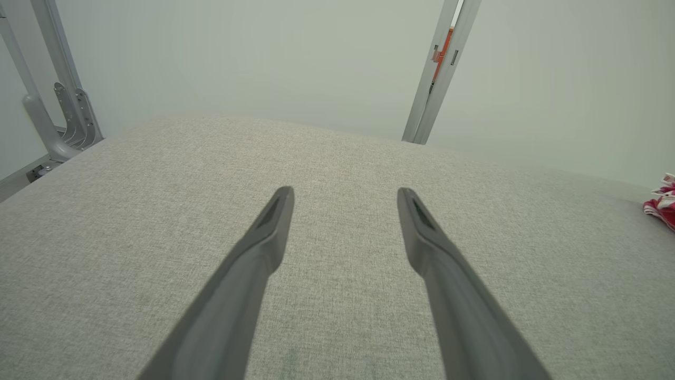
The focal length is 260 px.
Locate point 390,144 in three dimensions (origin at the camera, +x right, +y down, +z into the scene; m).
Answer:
(0.089, -0.060, 0.425)

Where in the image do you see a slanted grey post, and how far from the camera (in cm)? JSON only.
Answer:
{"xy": [440, 73], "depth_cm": 65.2}

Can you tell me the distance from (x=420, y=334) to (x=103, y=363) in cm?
19.8

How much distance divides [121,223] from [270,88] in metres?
0.567

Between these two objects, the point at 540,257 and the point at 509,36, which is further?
the point at 509,36

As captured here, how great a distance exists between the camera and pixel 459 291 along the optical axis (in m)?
0.064

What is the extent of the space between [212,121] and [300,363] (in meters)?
0.371

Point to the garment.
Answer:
(663, 203)

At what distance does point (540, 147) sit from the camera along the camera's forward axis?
0.737m

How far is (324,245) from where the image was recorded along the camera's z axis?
0.737 feet

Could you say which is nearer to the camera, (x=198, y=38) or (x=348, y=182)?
(x=348, y=182)

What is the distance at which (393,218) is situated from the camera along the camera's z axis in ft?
0.863

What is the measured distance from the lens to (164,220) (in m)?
0.224

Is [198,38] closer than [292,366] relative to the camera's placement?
No

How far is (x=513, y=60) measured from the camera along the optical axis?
0.619 meters

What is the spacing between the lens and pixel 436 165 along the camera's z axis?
379 millimetres

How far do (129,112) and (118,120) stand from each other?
0.057 meters

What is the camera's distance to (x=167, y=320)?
0.163 m

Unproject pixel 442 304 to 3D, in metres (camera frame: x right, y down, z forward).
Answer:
(0.027, 0.032, 0.066)
